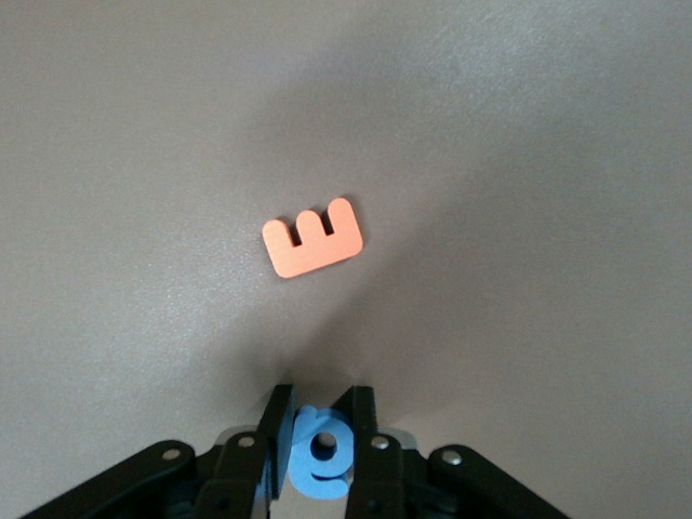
Query: If I drew a straight line from the spot at [576, 229] to the spot at [298, 56], how long would it be in mm?
Result: 117 mm.
Query: What's the z-distance of the spot at [576, 229] from the camera in mm?
Result: 153 mm.
Query: How far does the camera sit from the spot at [364, 94] in mm?
Result: 146 mm.
Query: Say the depth of the spot at [307, 241]. Report lengths in mm.
Result: 143 mm.
Query: Calculate the distance from the spot at [307, 241] to the spot at [628, 167]. Report lengths in mm.
Result: 119 mm.
